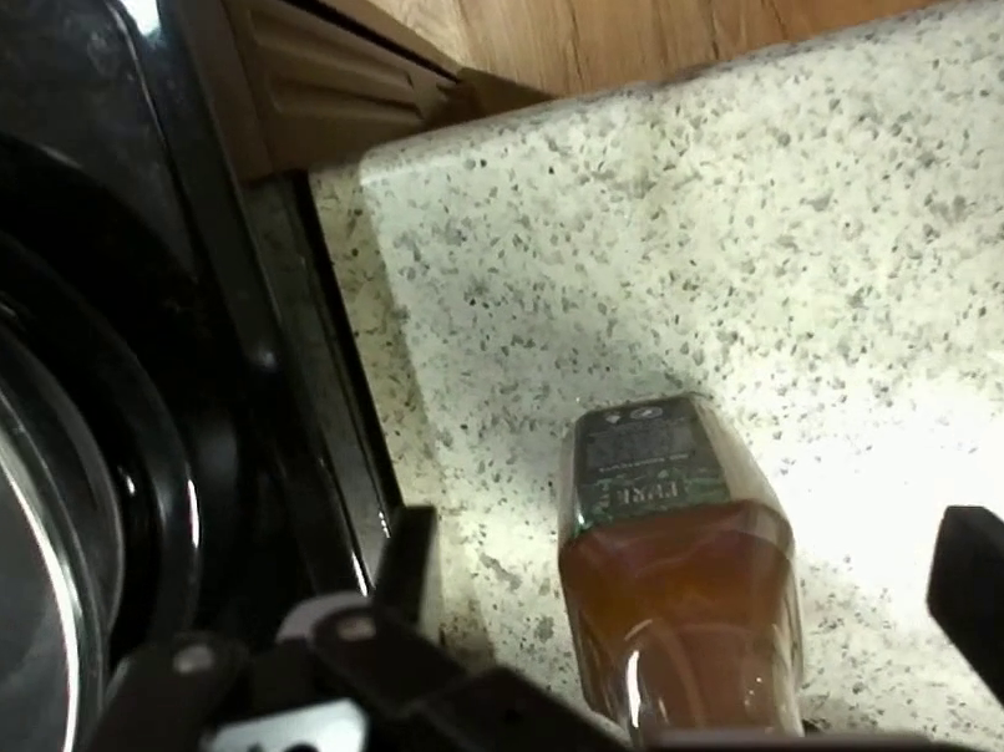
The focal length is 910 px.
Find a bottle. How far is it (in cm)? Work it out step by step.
Location: (679, 587)
Endpoints: (561, 577), (792, 560)
Size in the image = √((792 − 561)² + (577 − 560)²) = 232 px
True size ≈ 6.0 cm
Distance from the camera = focal length × true size / size in the image = 910 × 6.0 / 232 = 23.5 cm
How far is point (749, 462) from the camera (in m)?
0.28
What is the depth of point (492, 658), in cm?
39.1
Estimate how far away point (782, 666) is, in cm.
21.1
